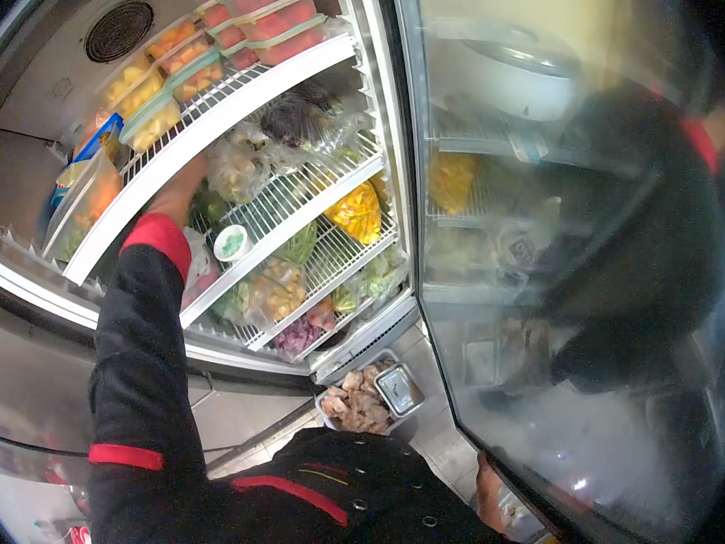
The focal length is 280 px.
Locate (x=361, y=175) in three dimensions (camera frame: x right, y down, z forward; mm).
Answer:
(-1, -185, 513)

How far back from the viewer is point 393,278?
0.99 metres

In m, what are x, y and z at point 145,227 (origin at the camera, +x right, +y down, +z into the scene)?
(-0.283, -0.059, 0.280)

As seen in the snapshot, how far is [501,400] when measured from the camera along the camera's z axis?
1.25 m

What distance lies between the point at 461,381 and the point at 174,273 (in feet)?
4.57

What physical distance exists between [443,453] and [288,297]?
124.3 centimetres

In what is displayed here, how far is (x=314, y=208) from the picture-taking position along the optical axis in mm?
511

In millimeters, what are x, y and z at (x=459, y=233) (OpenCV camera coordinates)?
(369, -147, 1015)

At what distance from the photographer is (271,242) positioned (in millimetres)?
494

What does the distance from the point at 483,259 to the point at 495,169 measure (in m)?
0.42

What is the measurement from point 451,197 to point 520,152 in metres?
0.46

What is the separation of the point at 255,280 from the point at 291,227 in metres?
0.31

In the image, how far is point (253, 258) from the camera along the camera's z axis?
1.570ft

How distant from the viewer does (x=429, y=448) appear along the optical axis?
1.23 metres

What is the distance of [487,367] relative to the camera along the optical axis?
132.2cm

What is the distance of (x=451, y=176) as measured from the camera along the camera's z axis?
75.4 cm

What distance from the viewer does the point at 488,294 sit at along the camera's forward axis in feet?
4.17
